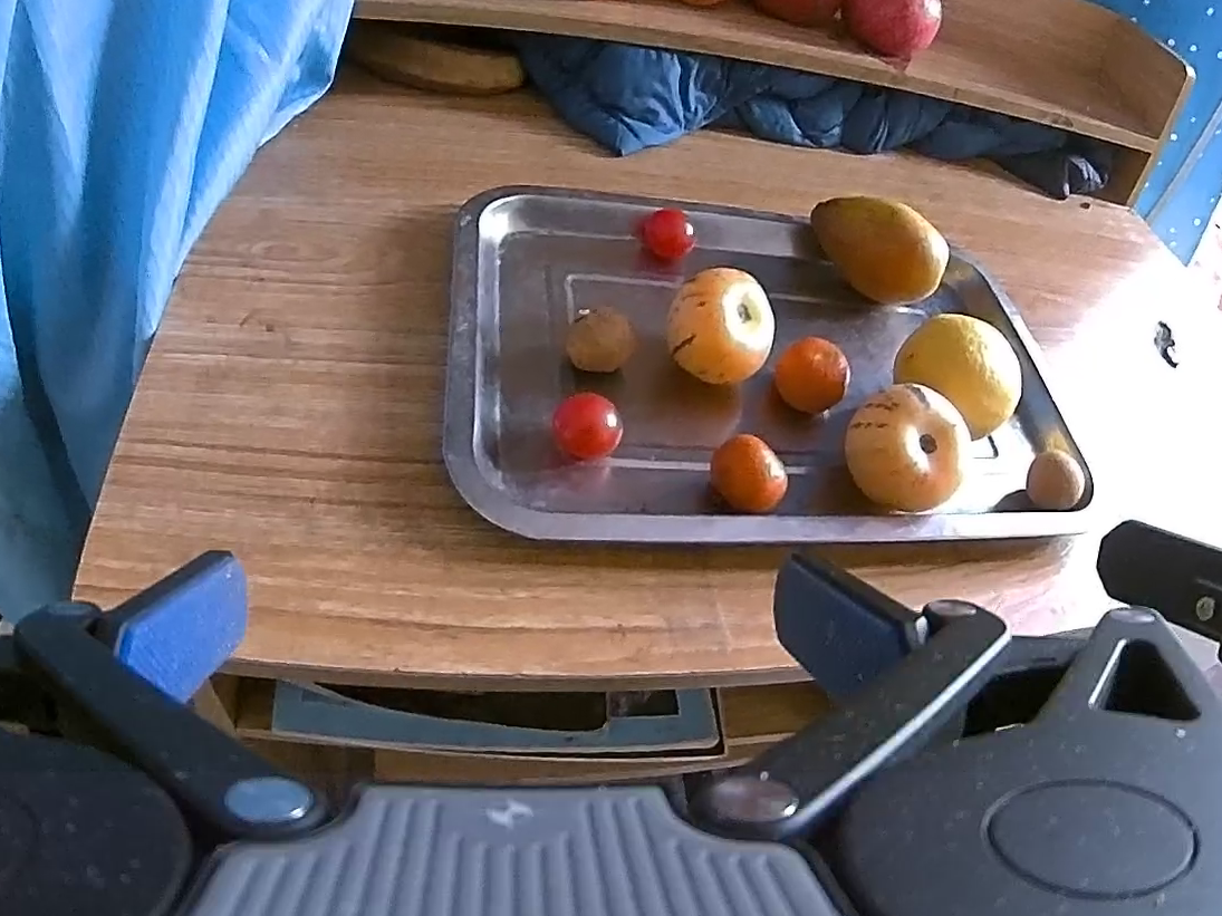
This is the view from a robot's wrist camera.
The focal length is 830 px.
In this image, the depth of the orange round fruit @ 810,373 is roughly 32.9 centimeters.
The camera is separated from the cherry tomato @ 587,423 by 29.8 centimeters.
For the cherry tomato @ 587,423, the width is 2.5 centimeters.
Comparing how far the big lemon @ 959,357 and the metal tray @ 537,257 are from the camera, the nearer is the big lemon.
